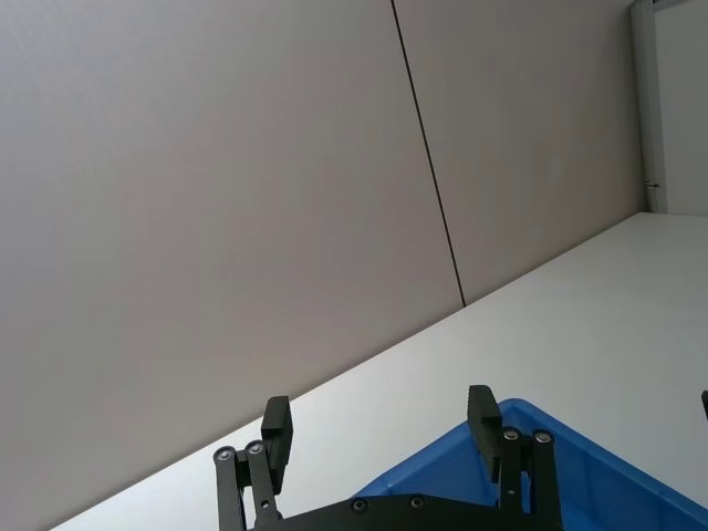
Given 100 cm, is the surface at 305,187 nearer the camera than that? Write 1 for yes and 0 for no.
1
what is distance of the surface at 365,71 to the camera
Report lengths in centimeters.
approx. 53.0 cm
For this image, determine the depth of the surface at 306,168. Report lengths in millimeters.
approx. 516 mm
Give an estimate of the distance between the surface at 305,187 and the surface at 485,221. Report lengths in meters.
approx. 0.283 m
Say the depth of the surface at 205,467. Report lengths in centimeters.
approx. 45.9 cm
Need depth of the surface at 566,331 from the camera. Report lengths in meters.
approx. 0.524 m
